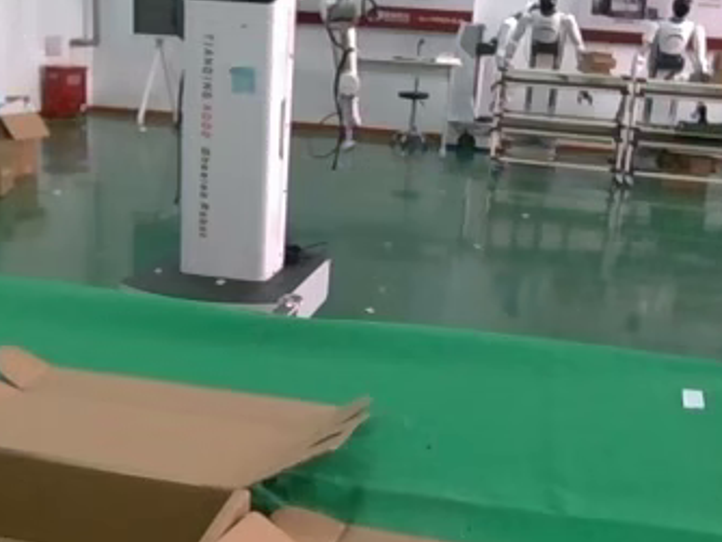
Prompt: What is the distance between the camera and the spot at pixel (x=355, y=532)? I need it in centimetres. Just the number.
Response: 48.9

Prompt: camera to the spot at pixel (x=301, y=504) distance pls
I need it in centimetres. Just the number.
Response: 51.4

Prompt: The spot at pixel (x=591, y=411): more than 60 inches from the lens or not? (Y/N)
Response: N

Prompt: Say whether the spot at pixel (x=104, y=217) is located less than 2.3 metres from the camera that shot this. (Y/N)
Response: N

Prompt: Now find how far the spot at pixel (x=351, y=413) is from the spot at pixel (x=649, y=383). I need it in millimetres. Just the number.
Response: 280

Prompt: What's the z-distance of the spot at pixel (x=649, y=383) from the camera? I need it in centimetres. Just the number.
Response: 72.3

